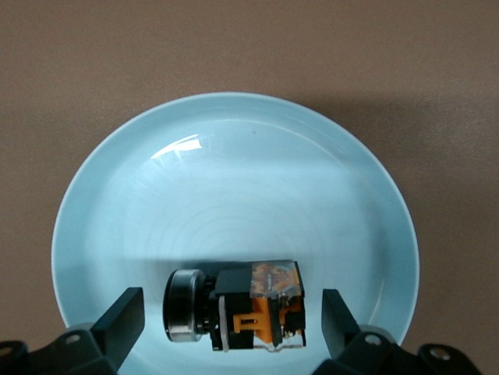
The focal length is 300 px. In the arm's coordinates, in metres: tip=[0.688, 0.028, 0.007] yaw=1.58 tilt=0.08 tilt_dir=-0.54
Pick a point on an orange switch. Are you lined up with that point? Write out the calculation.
Orange switch: at (235, 307)
Where the gripper would land: (233, 305)
Gap right in the image ≈ 0.004 m
Gap up in the image ≈ 0.013 m
Image right, in the arm's axes = (cos(yaw), sin(yaw)) = (cos(1.58), sin(1.58)) = (-0.009, 1.000)
Image up, in the arm's axes = (-sin(yaw), cos(yaw)) = (-1.000, -0.009)
Move = gap right · image right + gap up · image up = 0.004 · (-0.009, 1.000) + 0.013 · (-1.000, -0.009) = (-0.013, 0.004) m
Goal = tip + move = (0.688, 0.028) + (-0.013, 0.004) = (0.675, 0.032) m
Distance to move = √((-0.013)² + 0.004²) = 0.014 m
Lined up (within 0.02 m)? 0.014 < 0.02, so yes
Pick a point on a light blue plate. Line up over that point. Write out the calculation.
Light blue plate: at (234, 180)
Where the gripper would land: (233, 305)
Gap right in the image ≈ 0.003 m
Gap up in the image ≈ 0.069 m
Image right, in the arm's axes = (cos(yaw), sin(yaw)) = (cos(1.58), sin(1.58)) = (-0.009, 1.000)
Image up, in the arm's axes = (-sin(yaw), cos(yaw)) = (-1.000, -0.009)
Move = gap right · image right + gap up · image up = 0.003 · (-0.009, 1.000) + 0.069 · (-1.000, -0.009) = (-0.069, 0.002) m
Goal = tip + move = (0.688, 0.028) + (-0.069, 0.002) = (0.619, 0.030) m
Distance to move = √((-0.069)² + 0.002²) = 0.069 m
Already lined up (within 0.02 m)? 0.069 ≥ 0.02, so no
